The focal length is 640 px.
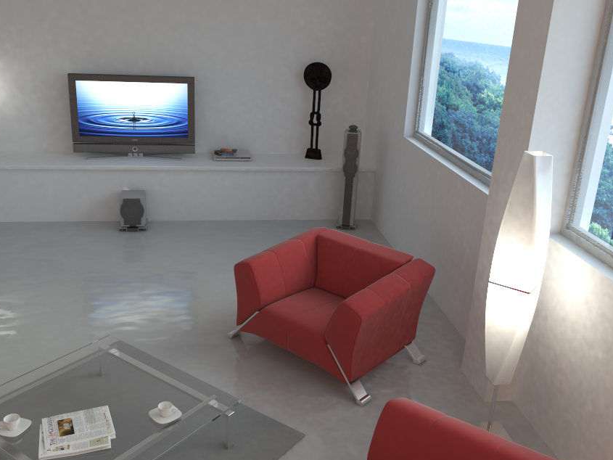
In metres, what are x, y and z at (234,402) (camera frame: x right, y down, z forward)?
(-0.41, 0.98, 3.66)

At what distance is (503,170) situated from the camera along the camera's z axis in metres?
4.01

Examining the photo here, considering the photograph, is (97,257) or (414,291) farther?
(97,257)

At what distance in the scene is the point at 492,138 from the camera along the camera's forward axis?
16.0ft

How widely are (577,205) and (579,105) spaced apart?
582 millimetres

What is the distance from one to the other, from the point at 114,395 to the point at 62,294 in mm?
2081

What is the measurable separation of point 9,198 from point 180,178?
185cm

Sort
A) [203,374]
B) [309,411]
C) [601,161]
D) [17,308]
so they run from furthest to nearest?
[17,308]
[203,374]
[309,411]
[601,161]

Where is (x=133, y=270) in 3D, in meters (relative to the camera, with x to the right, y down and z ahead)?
(-1.62, 0.38, 5.99)

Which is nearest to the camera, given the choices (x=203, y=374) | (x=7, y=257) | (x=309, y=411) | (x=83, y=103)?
(x=309, y=411)

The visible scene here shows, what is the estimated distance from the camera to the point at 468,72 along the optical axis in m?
5.27

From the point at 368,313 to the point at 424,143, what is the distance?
2.68m

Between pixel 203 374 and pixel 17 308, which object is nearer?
pixel 203 374

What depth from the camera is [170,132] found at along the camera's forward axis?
7357 mm

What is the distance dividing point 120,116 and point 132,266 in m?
2.02

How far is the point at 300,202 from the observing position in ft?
24.7

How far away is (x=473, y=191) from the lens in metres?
4.91

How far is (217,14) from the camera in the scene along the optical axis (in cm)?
723

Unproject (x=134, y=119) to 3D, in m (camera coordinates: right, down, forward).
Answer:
(-1.94, -1.25, 7.24)

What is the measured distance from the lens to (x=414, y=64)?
628cm

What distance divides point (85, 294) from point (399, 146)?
3.39m

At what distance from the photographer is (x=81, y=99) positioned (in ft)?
23.2

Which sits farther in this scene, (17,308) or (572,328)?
(17,308)
